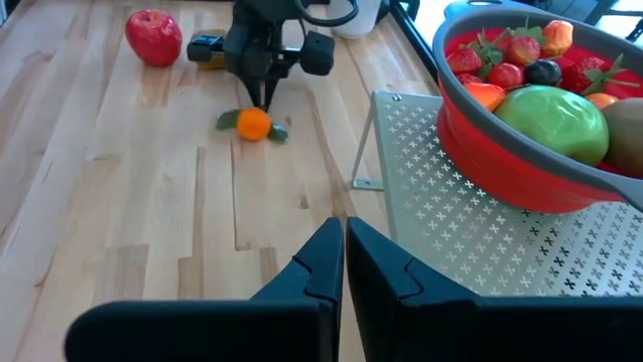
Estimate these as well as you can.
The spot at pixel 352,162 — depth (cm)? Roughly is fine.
Approximately 44 cm.
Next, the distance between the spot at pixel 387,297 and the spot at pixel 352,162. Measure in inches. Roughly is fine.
Best guess: 15 in.
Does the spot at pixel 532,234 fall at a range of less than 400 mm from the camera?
Yes.
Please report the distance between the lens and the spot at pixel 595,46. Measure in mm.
It's 279 mm away.
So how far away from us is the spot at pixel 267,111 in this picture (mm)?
It's about 483 mm away.
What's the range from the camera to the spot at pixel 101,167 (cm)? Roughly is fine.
I'd say 39 cm.
